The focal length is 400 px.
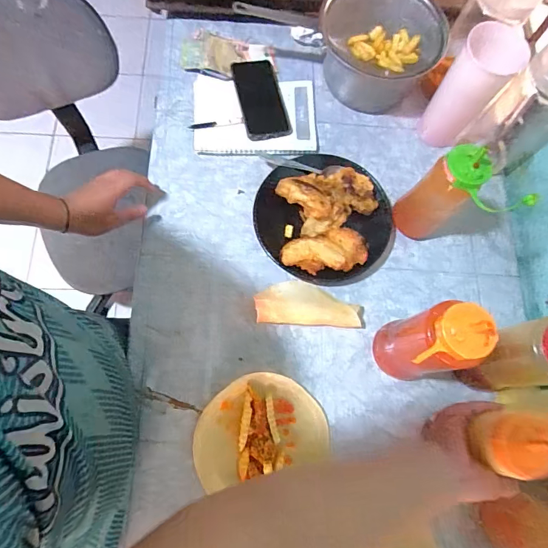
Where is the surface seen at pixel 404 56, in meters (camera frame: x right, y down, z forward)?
(0.223, -0.370, 0.681)

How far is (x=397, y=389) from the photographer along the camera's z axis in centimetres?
59.6

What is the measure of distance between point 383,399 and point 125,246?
788mm

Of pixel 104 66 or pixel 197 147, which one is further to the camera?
pixel 104 66

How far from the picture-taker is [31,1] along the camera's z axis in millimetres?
785

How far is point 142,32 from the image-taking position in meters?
1.629

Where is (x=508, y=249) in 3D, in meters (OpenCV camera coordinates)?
(0.399, -0.042, 0.683)

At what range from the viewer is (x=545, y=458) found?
1.279 ft

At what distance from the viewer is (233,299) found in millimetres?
621

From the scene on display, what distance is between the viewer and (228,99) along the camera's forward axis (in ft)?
2.296

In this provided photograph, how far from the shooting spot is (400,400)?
59.2 cm

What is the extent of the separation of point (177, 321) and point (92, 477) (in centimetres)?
28.4

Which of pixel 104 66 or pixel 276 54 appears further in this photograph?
pixel 104 66

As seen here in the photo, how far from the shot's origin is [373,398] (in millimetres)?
591

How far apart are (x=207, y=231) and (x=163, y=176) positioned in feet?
0.392

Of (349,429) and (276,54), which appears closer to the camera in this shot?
(349,429)

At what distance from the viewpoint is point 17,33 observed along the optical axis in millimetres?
821

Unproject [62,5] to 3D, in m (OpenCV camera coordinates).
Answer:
(-0.423, -0.539, 0.802)

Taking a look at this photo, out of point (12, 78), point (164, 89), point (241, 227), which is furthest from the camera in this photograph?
point (12, 78)

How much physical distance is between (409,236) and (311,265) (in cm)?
18.2

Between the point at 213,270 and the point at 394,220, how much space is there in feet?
1.004

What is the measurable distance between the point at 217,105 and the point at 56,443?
589mm

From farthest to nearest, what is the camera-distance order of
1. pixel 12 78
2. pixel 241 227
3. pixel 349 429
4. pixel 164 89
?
pixel 12 78 → pixel 164 89 → pixel 241 227 → pixel 349 429
